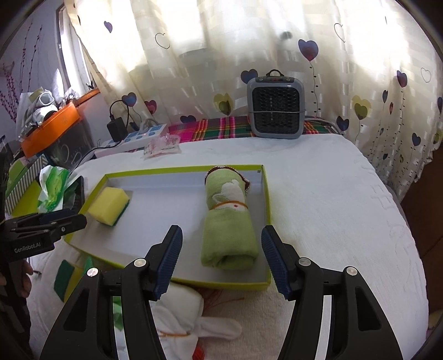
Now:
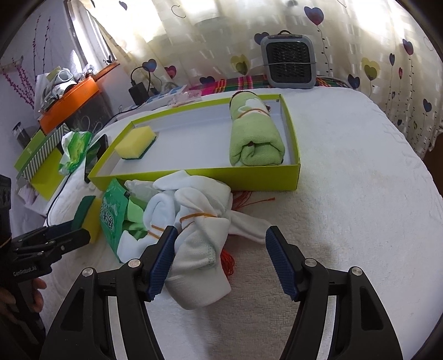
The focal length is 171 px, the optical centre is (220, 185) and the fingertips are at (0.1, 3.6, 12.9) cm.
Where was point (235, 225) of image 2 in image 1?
[205, 329]
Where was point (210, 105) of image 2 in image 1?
[186, 171]
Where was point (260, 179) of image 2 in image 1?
[229, 287]
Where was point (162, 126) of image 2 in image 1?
[137, 185]
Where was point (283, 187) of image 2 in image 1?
[253, 289]
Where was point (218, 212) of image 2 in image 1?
[187, 330]
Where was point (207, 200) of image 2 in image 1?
[177, 322]
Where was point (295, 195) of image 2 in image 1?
[264, 294]
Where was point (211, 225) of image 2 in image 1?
[181, 346]
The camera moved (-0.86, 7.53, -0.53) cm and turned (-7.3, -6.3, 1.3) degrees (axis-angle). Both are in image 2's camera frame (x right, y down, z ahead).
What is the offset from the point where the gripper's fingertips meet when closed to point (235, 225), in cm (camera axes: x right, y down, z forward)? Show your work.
In image 1: (205, 329)
Lens distortion: too large to triangulate
Depth ≈ 12.1 cm
Right of the camera = (x − centre x) × depth ÷ focal length = (235 − 220) × 12.1 ÷ 171 = 1.1 cm
Down from the camera = (y − centre y) × depth ÷ focal length = (225 − 185) × 12.1 ÷ 171 = 2.8 cm
From the fingertips = (right, down, depth) − fingertips = (1.1, 2.8, 12.1) − (0.1, 3.6, 12.9) = (1.0, -0.8, -0.8) cm
Between the fingers? yes
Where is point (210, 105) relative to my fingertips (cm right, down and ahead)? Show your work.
In image 1: (186, 171)
Lens distortion: too large to triangulate
Depth ≈ 24.3 cm
Right of the camera ≈ -1.5 cm
Down from the camera ≈ -12.4 cm
From the fingertips = (right, down, depth) − fingertips = (-1.5, -12.4, 24.3) − (0.1, 3.6, 12.9) = (-1.6, -16.0, 11.4) cm
Between the fingers? no
